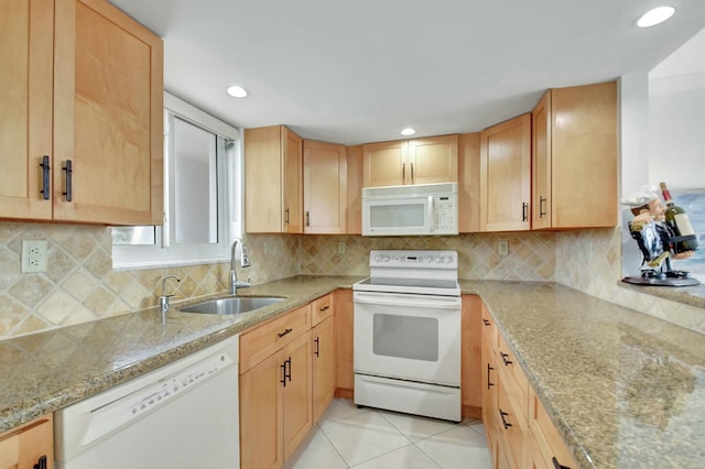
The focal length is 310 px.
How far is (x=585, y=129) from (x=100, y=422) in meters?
2.36

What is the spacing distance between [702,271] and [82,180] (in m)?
3.03

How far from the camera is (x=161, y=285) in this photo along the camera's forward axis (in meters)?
1.66

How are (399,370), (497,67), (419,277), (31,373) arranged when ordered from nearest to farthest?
(31,373), (497,67), (399,370), (419,277)

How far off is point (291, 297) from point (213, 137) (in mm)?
1295

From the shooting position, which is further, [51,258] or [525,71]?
[525,71]

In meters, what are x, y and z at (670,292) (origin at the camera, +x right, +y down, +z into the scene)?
(1.26, 0.23, 1.22)

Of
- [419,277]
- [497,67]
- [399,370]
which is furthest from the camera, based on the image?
[419,277]

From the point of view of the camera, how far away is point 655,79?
2.01 meters

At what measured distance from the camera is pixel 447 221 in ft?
7.73

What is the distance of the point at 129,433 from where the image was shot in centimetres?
85

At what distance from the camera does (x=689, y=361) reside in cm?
90

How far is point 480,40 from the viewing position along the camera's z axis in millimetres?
1311

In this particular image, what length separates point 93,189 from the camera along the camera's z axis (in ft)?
3.48

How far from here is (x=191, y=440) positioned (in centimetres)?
105

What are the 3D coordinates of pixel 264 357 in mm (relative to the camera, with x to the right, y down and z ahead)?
(-419, 587, 1479)

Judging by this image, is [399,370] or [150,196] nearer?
[150,196]

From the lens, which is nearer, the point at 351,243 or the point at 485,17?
the point at 485,17

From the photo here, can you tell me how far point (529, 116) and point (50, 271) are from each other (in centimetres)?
266

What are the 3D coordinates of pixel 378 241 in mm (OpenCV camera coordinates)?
(246, 68, 2939)

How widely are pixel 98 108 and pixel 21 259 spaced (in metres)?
0.62

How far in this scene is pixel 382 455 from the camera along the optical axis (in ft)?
5.96

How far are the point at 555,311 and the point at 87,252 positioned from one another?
216cm
